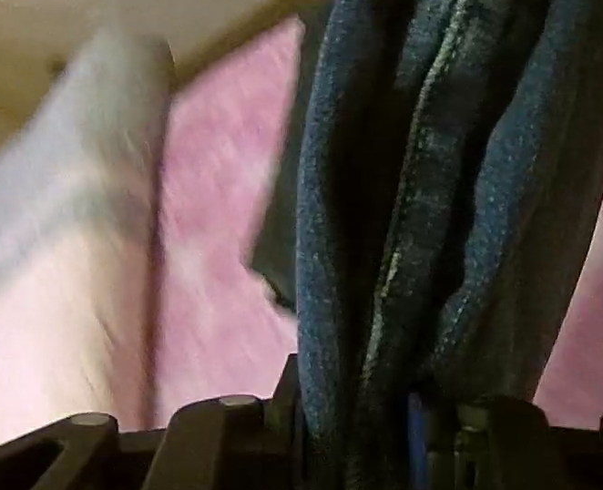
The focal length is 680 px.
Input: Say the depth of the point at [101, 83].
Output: 40.9 inches
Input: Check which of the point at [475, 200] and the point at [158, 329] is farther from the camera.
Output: the point at [158, 329]
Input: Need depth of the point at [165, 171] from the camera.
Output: 40.0 inches
